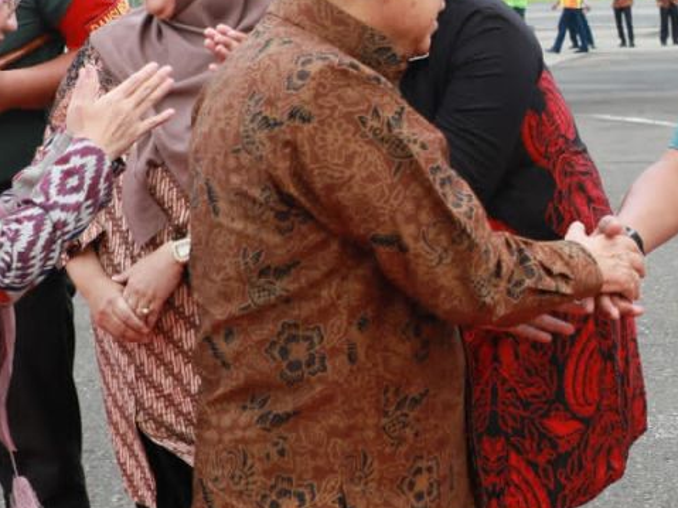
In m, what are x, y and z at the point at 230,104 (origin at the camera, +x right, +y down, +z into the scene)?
(-0.15, -0.20, 2.09)

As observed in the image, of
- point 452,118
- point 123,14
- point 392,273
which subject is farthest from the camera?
point 123,14

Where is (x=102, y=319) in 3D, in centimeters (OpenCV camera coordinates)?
(-48, 13, 311)

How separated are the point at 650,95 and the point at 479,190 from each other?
646 inches

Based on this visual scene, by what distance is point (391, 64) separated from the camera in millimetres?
2137

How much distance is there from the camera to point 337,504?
2.13 meters

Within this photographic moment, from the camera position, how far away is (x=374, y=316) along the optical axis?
2.13 m

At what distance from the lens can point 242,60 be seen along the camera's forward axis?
2118 millimetres

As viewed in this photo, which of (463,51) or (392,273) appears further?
(463,51)

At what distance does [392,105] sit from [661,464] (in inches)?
128

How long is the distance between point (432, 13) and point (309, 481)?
68 cm

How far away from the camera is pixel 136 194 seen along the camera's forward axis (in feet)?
10.4

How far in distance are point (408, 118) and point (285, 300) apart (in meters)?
0.30

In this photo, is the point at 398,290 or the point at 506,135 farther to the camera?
the point at 506,135

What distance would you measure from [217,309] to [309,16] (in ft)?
1.41

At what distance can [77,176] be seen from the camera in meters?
2.37

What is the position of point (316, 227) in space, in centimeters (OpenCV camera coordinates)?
(-3, -4, 206)

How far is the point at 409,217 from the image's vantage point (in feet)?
6.59

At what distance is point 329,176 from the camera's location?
78.5 inches

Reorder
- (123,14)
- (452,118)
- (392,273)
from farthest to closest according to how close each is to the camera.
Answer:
(123,14) → (452,118) → (392,273)

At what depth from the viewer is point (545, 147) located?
284cm

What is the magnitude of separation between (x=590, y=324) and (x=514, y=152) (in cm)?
38
